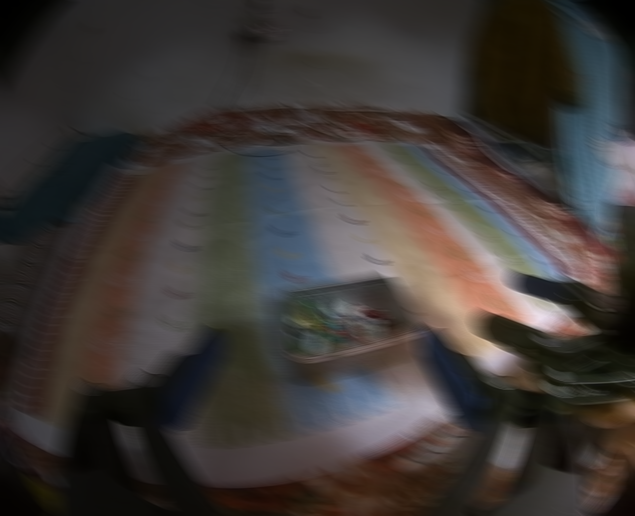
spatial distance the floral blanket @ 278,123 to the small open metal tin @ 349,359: 0.950 m
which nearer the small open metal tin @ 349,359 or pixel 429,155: the small open metal tin @ 349,359
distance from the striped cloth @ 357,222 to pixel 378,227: 0.043 m
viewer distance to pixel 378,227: 0.479 m
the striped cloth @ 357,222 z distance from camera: 0.484 m
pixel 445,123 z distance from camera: 1.016 m
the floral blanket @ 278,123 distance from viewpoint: 0.879 m
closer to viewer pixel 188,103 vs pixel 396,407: pixel 396,407
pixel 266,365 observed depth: 0.269 m
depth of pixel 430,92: 1.004 m
